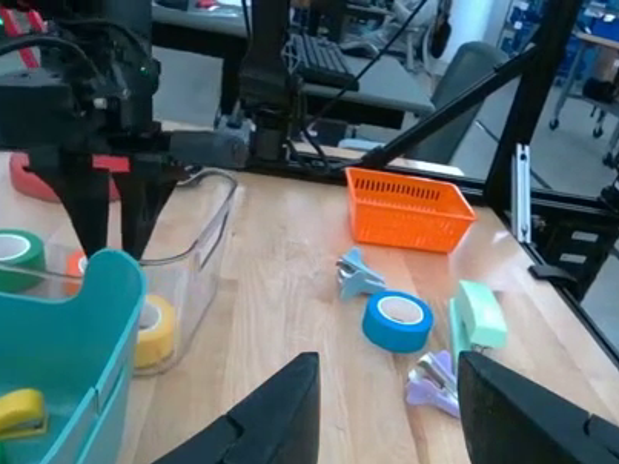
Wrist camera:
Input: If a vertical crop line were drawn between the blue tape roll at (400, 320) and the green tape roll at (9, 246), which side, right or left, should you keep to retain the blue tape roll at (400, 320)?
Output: right
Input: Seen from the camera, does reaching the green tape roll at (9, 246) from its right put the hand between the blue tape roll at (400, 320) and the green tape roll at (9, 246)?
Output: yes
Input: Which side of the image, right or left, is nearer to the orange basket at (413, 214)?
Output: right
